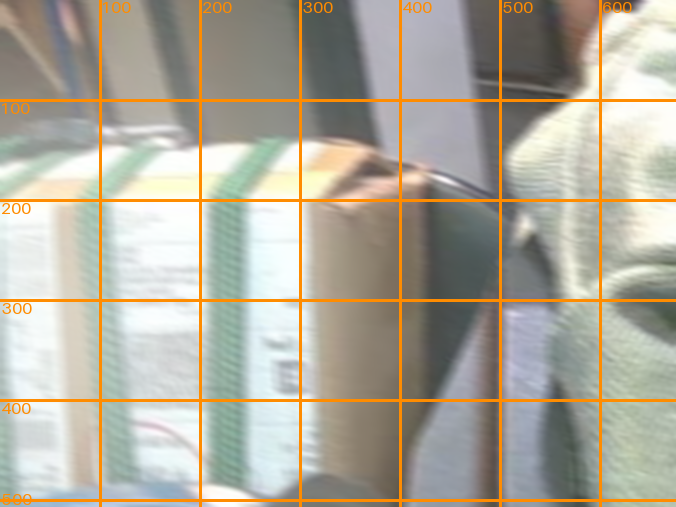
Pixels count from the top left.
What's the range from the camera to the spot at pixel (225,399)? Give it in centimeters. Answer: Close to 37.7 centimeters.
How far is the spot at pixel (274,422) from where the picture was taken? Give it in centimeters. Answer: The camera is 37.1 centimeters from the spot at pixel (274,422).
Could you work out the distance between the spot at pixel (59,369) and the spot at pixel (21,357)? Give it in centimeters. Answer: Approximately 1.8 centimeters.
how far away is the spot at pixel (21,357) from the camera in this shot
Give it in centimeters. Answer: The depth is 41.2 centimeters.
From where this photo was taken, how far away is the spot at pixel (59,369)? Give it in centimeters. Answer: Roughly 40.6 centimeters.
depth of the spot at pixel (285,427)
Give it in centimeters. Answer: Looks like 36.9 centimeters.
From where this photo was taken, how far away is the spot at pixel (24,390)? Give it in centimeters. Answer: The camera is 41.4 centimeters from the spot at pixel (24,390).
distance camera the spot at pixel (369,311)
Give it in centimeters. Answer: 37.2 centimeters or so.
